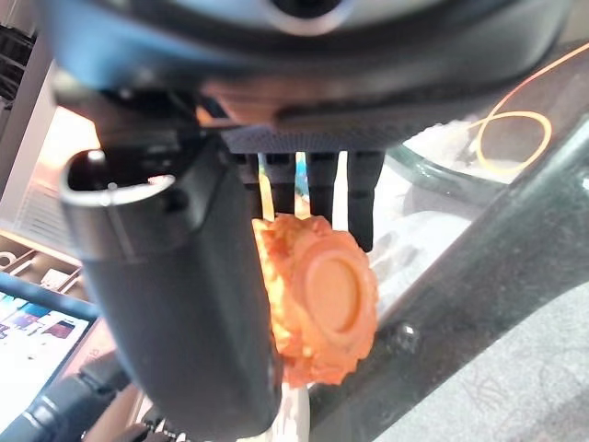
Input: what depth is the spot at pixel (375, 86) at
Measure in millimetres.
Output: 50 mm
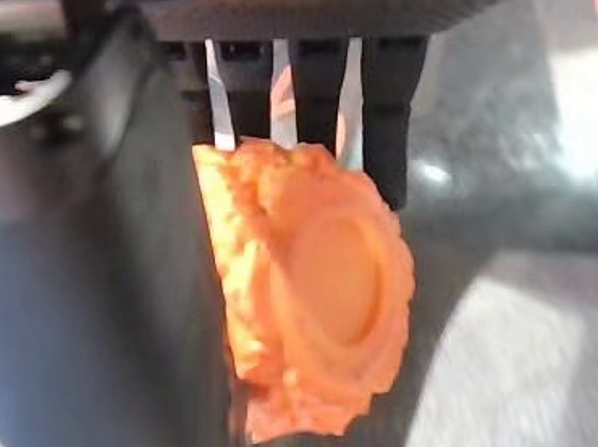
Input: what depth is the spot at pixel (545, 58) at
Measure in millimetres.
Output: 201 mm
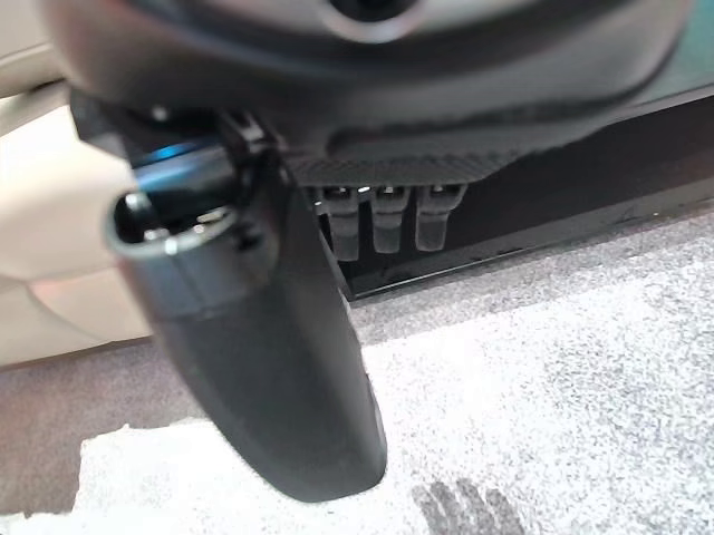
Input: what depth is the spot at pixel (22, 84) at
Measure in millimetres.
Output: 335 mm
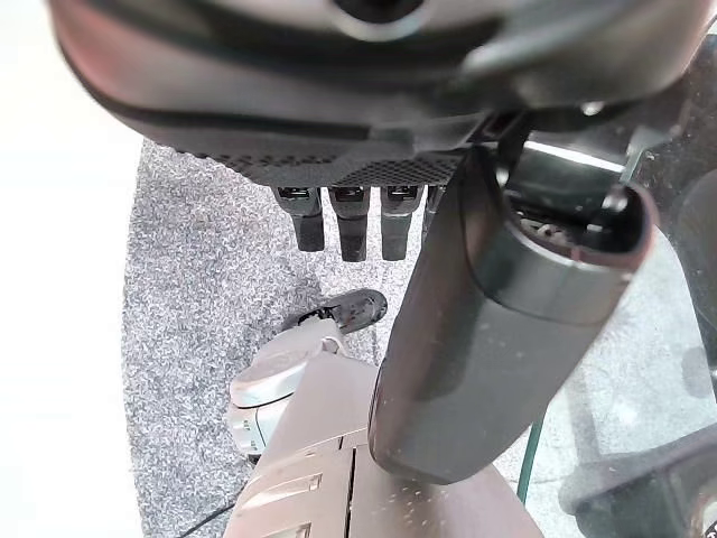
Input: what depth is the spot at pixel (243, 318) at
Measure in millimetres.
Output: 581 mm
